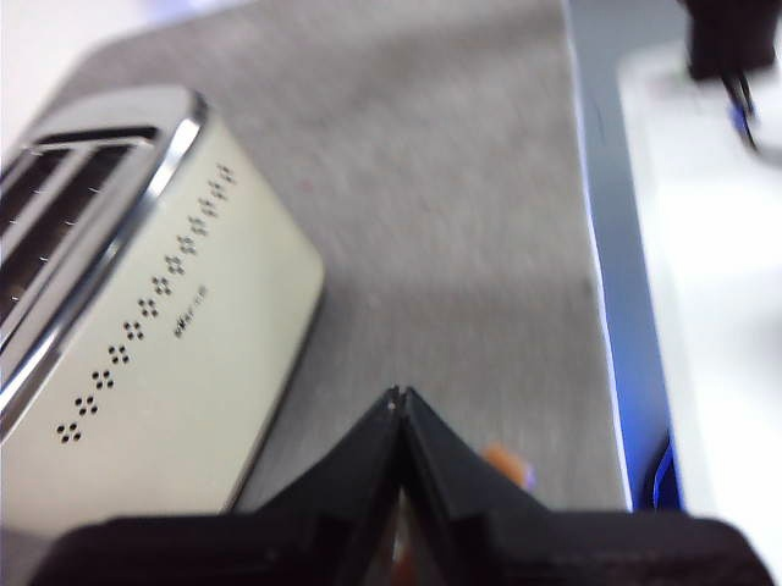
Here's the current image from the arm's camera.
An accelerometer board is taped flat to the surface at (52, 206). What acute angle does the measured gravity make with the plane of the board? around 80°
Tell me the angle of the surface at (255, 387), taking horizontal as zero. around 88°
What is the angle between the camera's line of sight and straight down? around 40°
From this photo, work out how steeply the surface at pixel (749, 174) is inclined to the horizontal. around 0°
